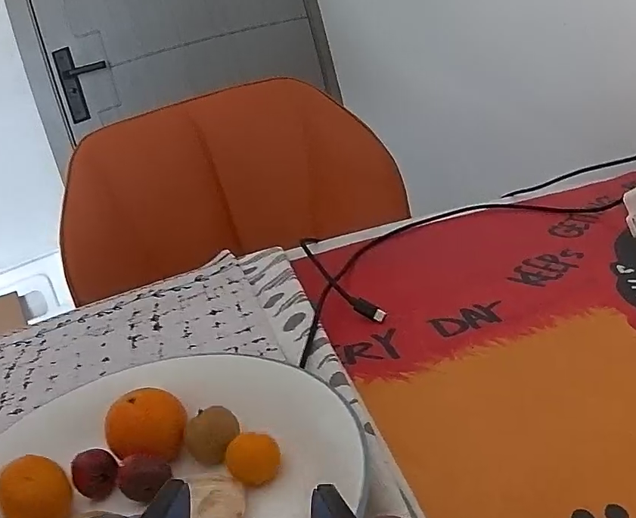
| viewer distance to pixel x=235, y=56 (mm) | 1625 |
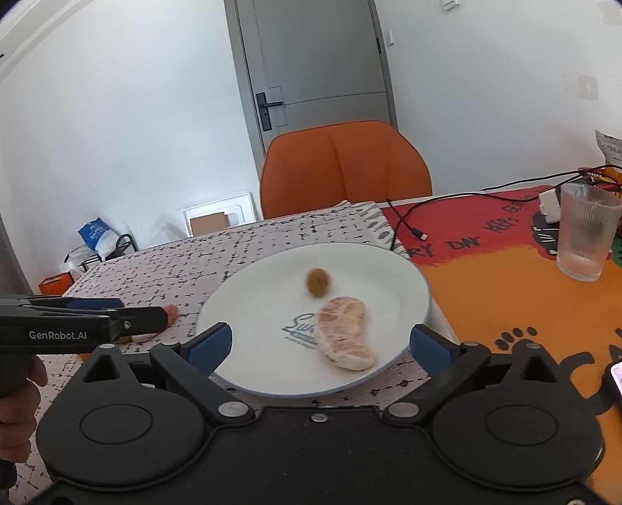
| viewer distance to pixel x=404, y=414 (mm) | 54 |
